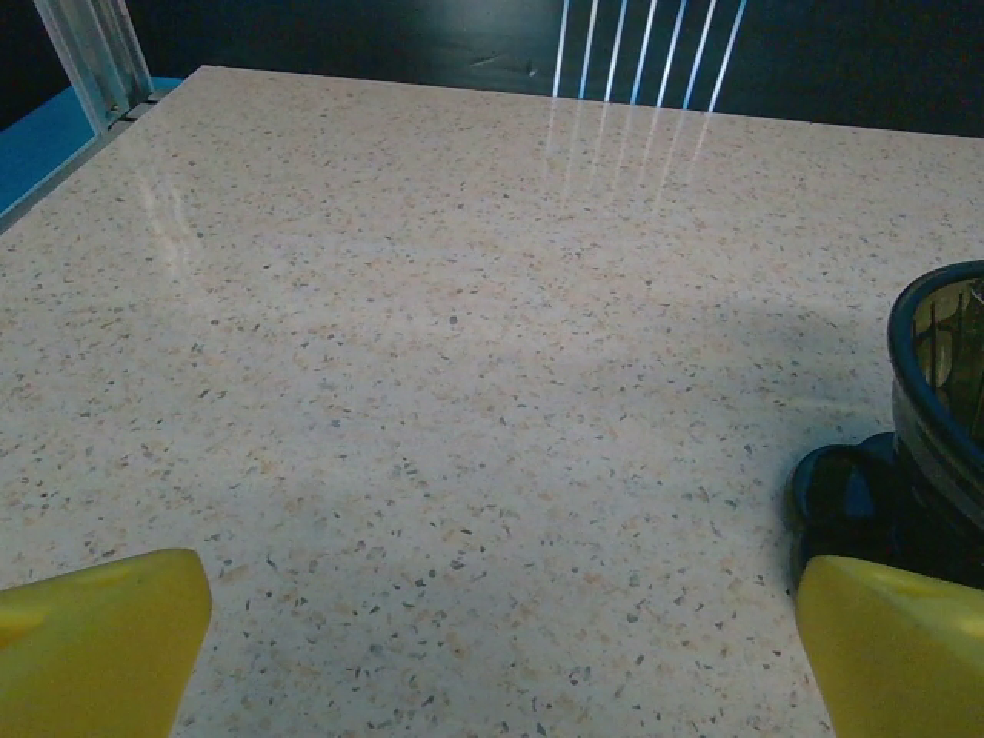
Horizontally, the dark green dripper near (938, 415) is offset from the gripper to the right.
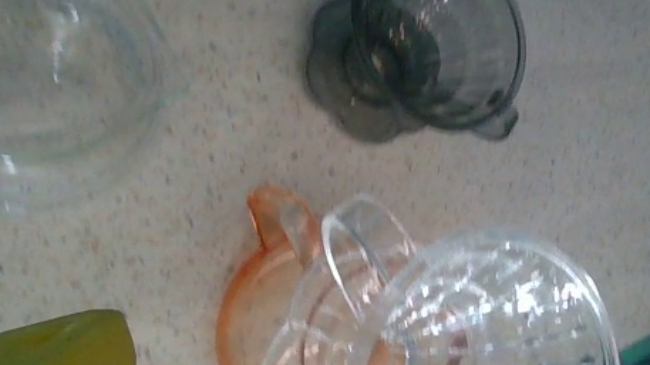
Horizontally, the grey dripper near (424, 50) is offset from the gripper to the right.
